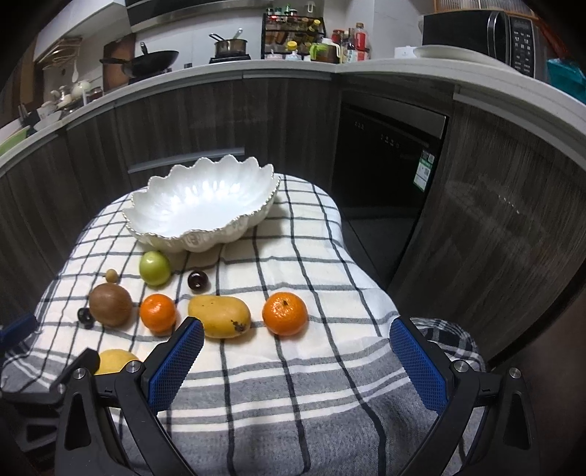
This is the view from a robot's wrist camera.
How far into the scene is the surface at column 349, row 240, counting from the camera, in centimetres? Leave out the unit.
82
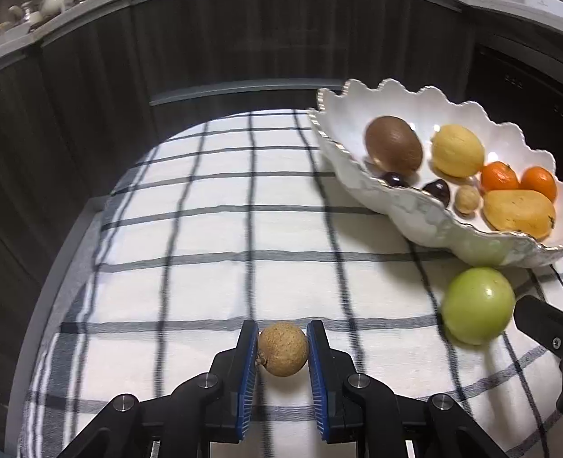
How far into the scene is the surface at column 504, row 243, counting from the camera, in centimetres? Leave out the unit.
12
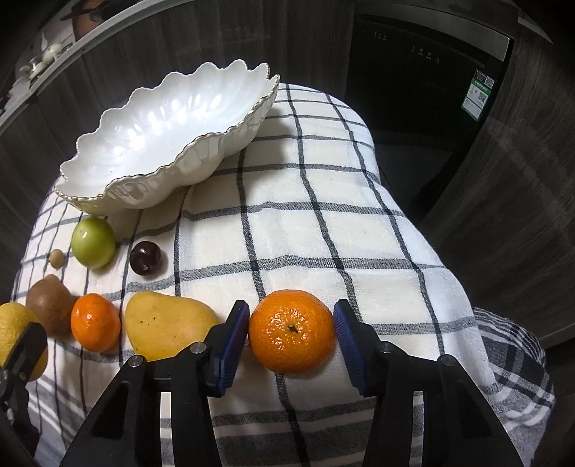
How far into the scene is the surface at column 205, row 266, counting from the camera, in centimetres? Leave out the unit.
16
